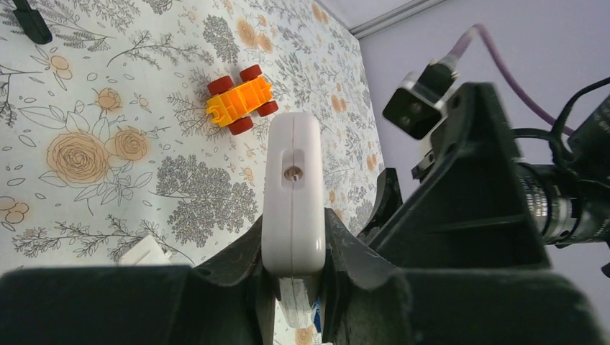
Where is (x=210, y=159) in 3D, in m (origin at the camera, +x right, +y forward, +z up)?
(-0.102, 0.328, 0.017)

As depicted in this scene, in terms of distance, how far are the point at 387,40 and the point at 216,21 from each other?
24.09 inches

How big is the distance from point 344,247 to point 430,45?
0.84 m

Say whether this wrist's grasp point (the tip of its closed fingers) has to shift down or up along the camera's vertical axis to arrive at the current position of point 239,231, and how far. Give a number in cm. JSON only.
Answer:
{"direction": "down", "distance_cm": 4.3}

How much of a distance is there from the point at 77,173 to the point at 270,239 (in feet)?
0.68

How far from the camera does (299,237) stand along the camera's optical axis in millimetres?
82

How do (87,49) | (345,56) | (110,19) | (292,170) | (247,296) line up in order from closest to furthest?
(247,296)
(292,170)
(87,49)
(110,19)
(345,56)

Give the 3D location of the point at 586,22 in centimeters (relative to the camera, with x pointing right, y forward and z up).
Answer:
(58.0, 63.6, 31.7)

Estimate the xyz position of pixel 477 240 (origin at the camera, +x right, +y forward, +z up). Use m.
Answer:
(0.081, 0.145, -0.031)

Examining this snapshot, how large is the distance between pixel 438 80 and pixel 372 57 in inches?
28.04

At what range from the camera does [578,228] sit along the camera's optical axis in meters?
0.20

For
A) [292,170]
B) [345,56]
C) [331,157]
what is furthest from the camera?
[345,56]

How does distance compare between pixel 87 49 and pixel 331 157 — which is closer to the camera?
pixel 87 49

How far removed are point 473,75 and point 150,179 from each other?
2.503 feet

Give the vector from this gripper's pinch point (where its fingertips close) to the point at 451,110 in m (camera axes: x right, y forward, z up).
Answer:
(0.086, 0.029, 0.057)

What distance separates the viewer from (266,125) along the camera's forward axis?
424mm

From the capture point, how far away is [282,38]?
0.51m

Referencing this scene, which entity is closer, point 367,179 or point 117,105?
point 117,105

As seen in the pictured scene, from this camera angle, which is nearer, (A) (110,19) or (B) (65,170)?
(B) (65,170)

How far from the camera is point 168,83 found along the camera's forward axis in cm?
30.2

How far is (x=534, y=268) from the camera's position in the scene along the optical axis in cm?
13.3

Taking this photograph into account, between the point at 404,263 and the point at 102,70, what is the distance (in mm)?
269

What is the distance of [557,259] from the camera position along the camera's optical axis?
65.7 centimetres

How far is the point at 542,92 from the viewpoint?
0.67 metres

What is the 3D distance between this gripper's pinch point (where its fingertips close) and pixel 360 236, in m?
0.10

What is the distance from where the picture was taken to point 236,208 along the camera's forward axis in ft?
1.13

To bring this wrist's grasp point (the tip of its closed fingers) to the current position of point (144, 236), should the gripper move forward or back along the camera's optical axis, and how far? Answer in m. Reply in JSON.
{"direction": "forward", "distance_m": 0.103}
